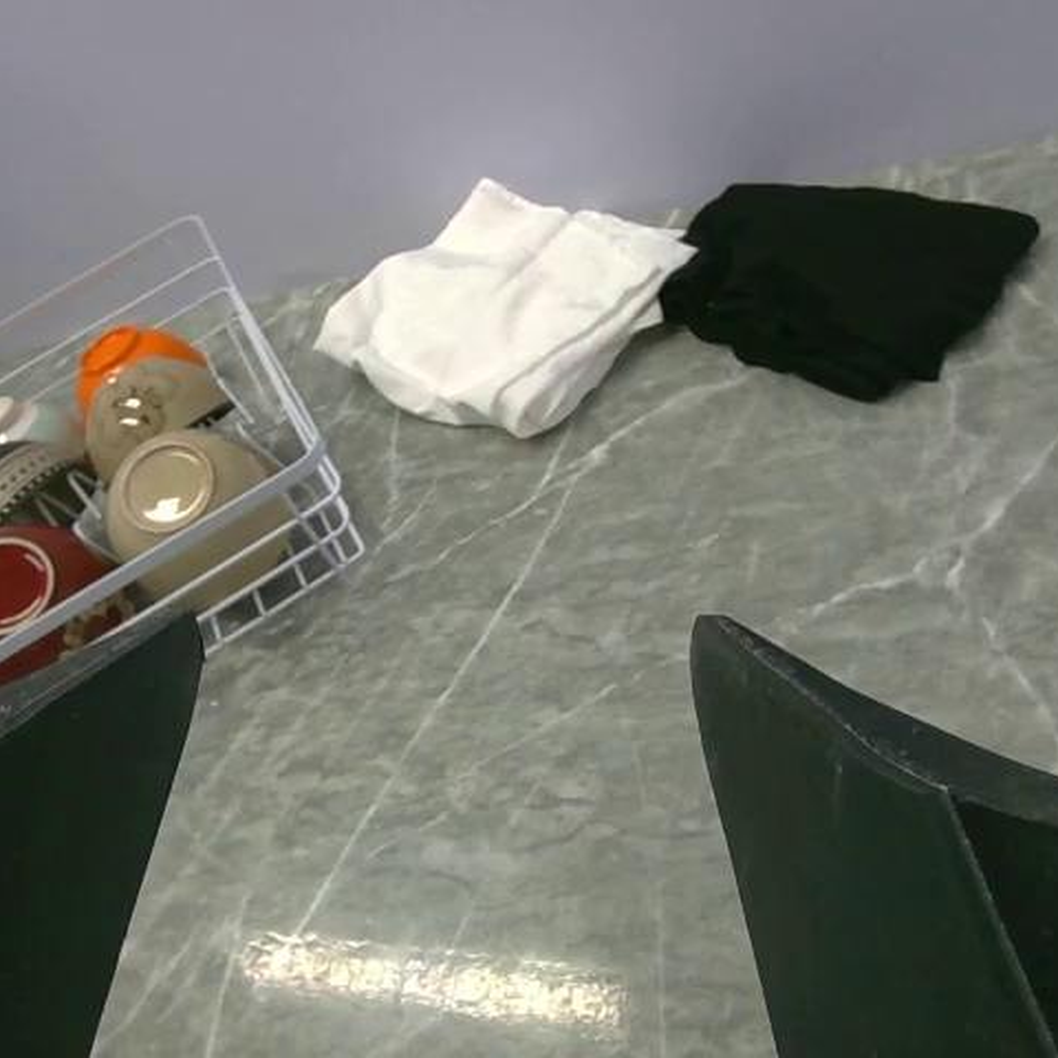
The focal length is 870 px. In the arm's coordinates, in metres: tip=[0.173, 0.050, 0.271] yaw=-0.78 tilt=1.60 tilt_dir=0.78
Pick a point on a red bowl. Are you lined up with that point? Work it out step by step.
Red bowl: at (16, 571)
Spot straight below the gripper: (705, 999)
Error right in the image ≈ -0.338 m
Error up in the image ≈ 0.223 m
Image right, in the arm's axes = (cos(yaw), sin(yaw)) = (cos(-0.78), sin(-0.78)) = (0.711, -0.703)
Image up, in the arm's axes = (-sin(yaw), cos(yaw)) = (0.703, 0.711)
Move = error right * image right + error up * image up = -0.338 * (0.711, -0.703) + 0.223 * (0.703, 0.711) = (-0.084, 0.396) m
New position = tip + move = (0.173, 0.050) + (-0.084, 0.396) = (0.089, 0.446) m
Distance to move = sqrt((-0.084)^2 + 0.396^2) = 0.405 m
Lined up (within 0.02 m)? 0.405 >= 0.02, so no
